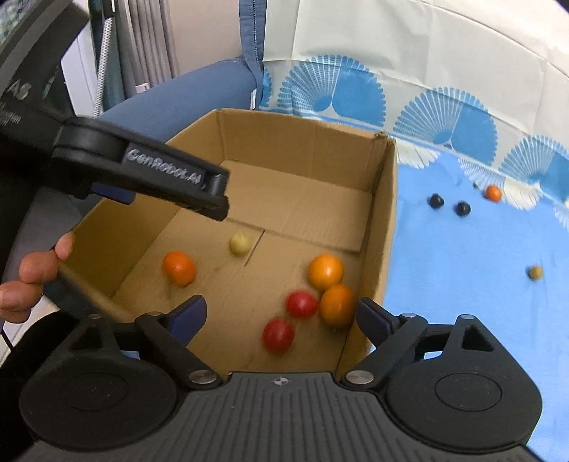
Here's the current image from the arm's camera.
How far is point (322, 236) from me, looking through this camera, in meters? Estimated at 0.338 meters.
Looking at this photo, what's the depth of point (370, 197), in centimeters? Around 38.8 centimeters.
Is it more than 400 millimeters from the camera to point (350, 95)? Yes.
